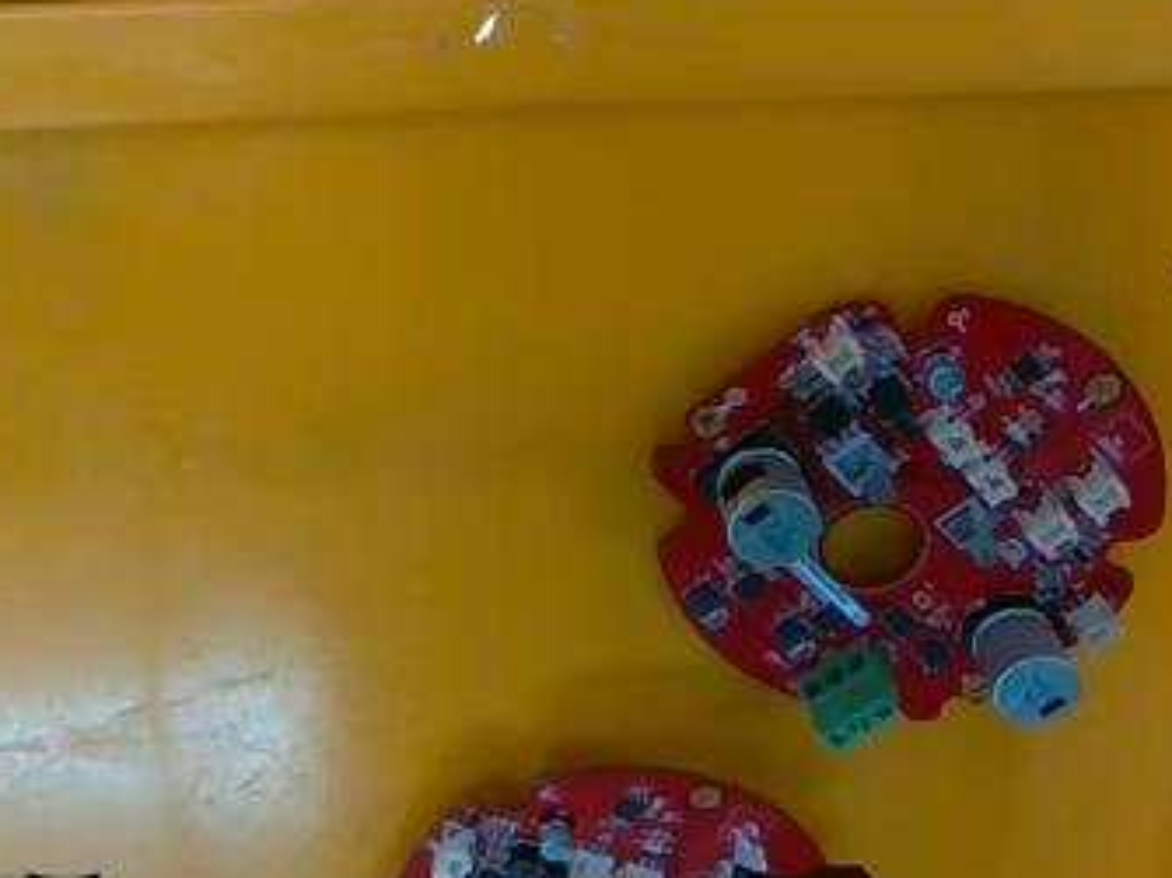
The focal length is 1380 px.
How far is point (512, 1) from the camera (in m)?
0.163
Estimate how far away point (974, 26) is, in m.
0.167
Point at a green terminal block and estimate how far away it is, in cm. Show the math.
Pixel: (855, 694)
Edges: (832, 655), (871, 733)
Size in the image = √((871 − 832)² + (733 − 655)²) = 87 px
Physical size ≈ 1.6 cm
Distance from the camera = focal length × physical size ÷ size in the image = 1380 × 1.6 ÷ 87 = 25.4 cm
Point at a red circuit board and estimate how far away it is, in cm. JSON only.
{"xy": [669, 855], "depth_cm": 27.0}
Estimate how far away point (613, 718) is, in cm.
27.5
